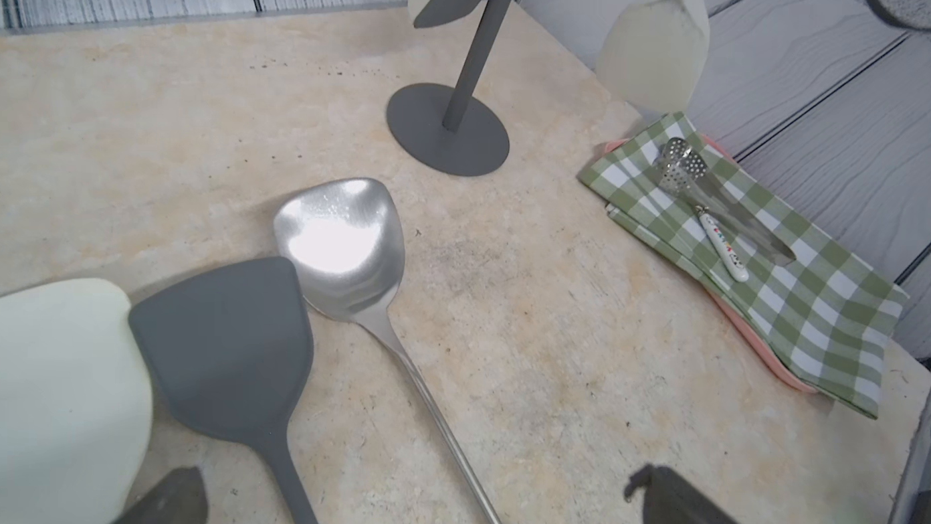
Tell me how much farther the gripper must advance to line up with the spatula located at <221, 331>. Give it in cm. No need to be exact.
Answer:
The spatula located at <221, 331>: 14 centimeters.
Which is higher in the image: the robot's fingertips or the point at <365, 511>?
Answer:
In the image, the robot's fingertips appear higher than the point at <365, 511>.
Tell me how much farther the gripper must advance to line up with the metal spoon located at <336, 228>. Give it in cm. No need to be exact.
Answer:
The metal spoon located at <336, 228>: 22 centimeters.
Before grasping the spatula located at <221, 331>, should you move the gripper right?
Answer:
no
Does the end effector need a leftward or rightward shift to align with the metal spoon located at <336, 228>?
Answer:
Confirmed: left.
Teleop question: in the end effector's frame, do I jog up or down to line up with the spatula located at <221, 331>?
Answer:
In gripper coordinates, the vertical direction toward the spatula located at <221, 331> is down.
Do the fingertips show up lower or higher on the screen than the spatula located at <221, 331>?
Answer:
The fingertips are lower in the 2D image.
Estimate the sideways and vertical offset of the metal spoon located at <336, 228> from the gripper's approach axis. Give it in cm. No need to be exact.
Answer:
Shift 5 centimeters to the left and 6 centimeters down.
